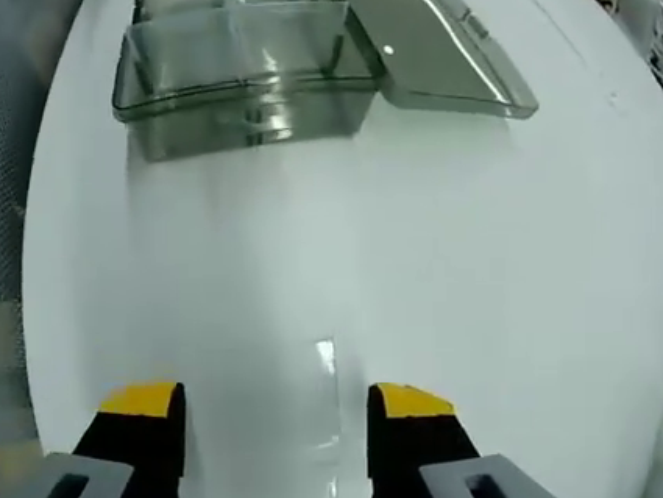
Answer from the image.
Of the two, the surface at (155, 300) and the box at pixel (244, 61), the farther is the box at pixel (244, 61).
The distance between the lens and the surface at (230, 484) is 111 mm.
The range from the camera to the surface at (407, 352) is 142 mm.
